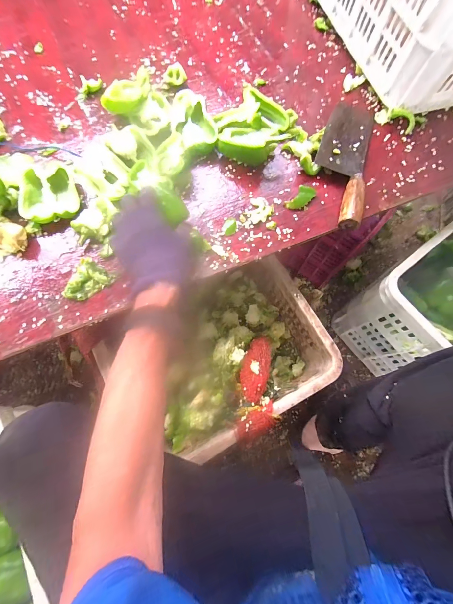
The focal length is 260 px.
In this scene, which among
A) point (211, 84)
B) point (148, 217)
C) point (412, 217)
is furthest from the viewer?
point (412, 217)

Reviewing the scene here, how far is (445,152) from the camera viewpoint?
0.448m

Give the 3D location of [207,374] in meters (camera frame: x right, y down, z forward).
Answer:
(-0.035, 0.130, 0.473)

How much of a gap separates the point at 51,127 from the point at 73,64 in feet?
0.556

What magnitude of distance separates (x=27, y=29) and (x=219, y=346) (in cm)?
79.9

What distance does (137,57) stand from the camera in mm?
535

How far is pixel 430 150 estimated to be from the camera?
450 millimetres

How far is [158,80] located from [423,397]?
72.1cm

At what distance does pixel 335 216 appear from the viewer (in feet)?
1.378

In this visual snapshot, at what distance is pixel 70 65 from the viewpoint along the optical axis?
52.5 cm

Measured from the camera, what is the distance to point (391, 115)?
462mm

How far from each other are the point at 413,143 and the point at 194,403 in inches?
23.18

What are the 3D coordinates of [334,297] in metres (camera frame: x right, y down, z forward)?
(0.308, -0.014, 0.748)

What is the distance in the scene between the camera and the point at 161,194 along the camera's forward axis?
1.243ft

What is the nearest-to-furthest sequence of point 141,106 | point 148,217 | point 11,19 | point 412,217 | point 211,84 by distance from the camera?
point 148,217
point 141,106
point 211,84
point 11,19
point 412,217

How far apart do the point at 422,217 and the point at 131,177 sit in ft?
2.832

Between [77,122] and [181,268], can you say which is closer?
[181,268]

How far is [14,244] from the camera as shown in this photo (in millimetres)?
384

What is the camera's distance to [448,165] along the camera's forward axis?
0.441 m

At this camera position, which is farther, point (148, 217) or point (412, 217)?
point (412, 217)

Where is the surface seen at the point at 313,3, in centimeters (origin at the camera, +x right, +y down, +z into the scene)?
(18.2, -62.6, 55.0)

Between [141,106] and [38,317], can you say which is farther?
[141,106]

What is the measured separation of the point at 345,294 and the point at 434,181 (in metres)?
0.361
